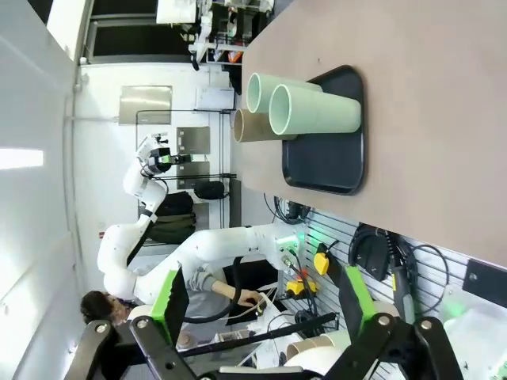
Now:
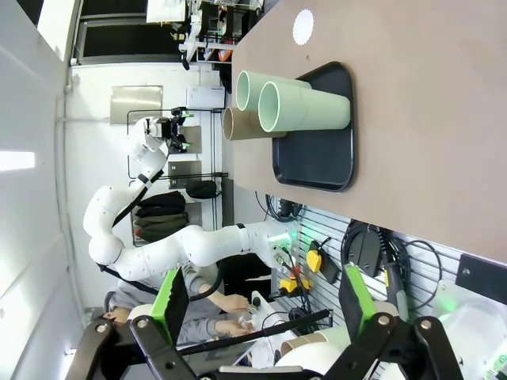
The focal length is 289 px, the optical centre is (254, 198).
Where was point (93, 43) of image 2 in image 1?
[103, 42]
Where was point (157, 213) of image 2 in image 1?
[164, 213]
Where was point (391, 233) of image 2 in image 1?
[399, 238]
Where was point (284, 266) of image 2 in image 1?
[291, 268]
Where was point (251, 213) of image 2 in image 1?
[259, 214]
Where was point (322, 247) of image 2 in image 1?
[329, 250]
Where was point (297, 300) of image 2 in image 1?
[303, 302]
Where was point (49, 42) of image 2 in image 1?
[59, 41]
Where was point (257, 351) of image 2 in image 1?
[262, 353]
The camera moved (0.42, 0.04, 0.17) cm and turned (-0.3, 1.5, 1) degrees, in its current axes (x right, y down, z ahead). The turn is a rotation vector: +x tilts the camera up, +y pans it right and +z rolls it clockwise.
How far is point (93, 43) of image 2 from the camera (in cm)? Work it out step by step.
Match in image 1: (103, 42)
Lens distortion: too large to triangulate
Depth ≈ 372.7 cm
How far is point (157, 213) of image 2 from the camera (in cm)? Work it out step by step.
Match in image 1: (164, 213)
Lens distortion: small
With the camera's turn undone = (164, 213) rotated by (0.3, -1.5, -1) degrees = (156, 213)
Parallax in x = 156 - 157 = -1 px, too small to triangulate
Depth ≈ 391.5 cm
